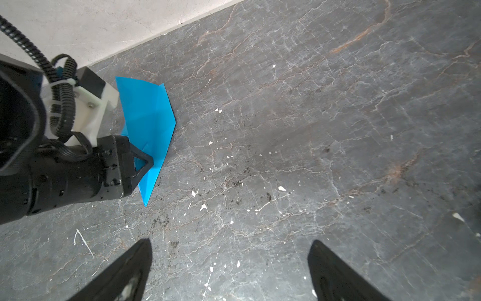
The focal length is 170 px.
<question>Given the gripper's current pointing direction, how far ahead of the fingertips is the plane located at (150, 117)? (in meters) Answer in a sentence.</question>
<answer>The along-axis distance from the fingertips to the plane located at (150, 117) works out to 0.23 meters.</answer>
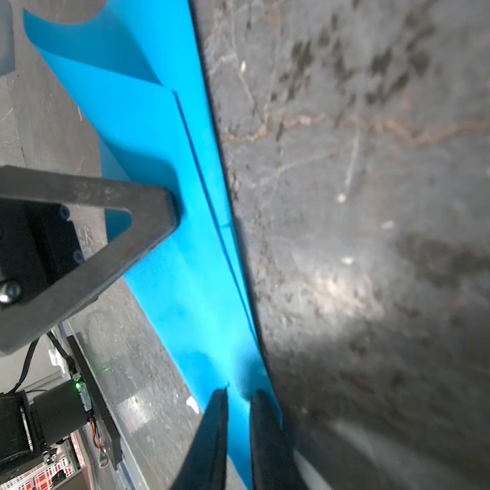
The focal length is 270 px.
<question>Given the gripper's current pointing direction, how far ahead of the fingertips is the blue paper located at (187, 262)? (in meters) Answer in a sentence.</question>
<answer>The along-axis distance from the fingertips to the blue paper located at (187, 262) works out to 0.04 meters.</answer>
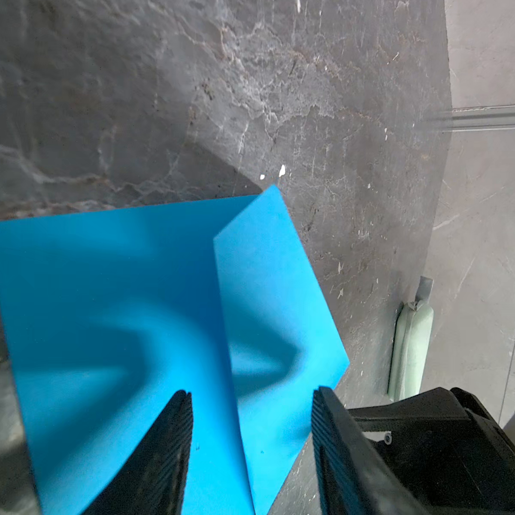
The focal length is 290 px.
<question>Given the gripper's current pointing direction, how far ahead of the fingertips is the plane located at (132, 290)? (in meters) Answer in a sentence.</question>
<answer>The along-axis distance from the fingertips to the plane located at (132, 290) works out to 0.01 meters.</answer>
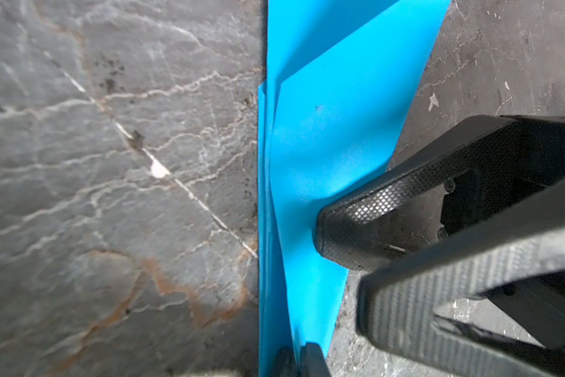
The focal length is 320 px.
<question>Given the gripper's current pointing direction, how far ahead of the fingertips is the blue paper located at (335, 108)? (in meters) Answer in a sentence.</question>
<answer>The along-axis distance from the fingertips to the blue paper located at (335, 108) works out to 0.04 meters.</answer>
